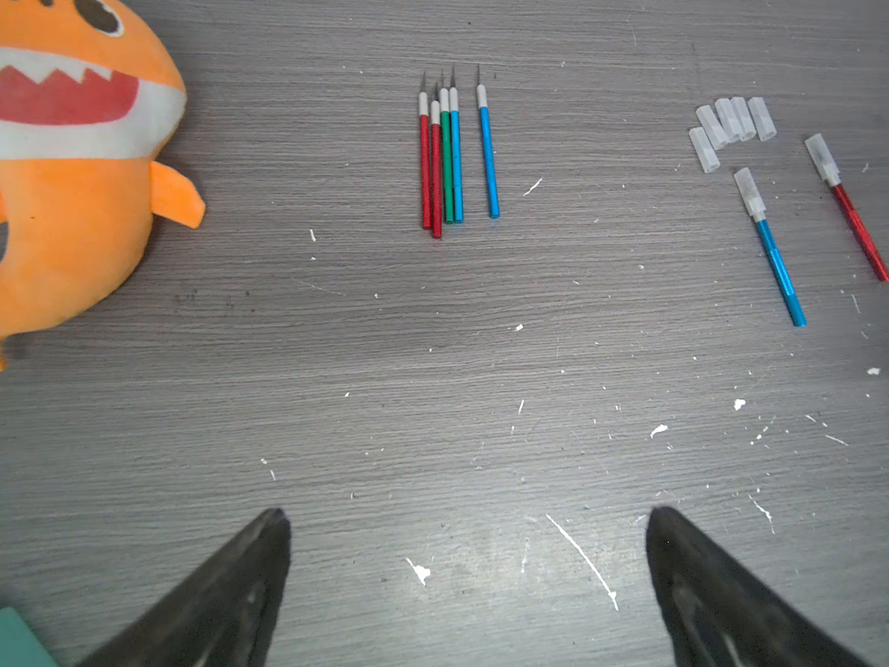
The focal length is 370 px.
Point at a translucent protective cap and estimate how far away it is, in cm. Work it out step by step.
Position in the image: (754, 202)
Edges: (741, 169), (760, 219)
Apparent span = sqrt((760 - 741)^2 + (219 - 169)^2) = 53 px
Real span: about 4.7 cm
Distance = focal length * real span / apparent span = 370 * 4.7 / 53 = 32.8 cm
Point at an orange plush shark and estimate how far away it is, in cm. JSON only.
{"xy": [49, 79], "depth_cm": 20.9}
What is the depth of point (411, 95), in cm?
32.7
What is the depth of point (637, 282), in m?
0.317
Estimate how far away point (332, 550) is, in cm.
25.3
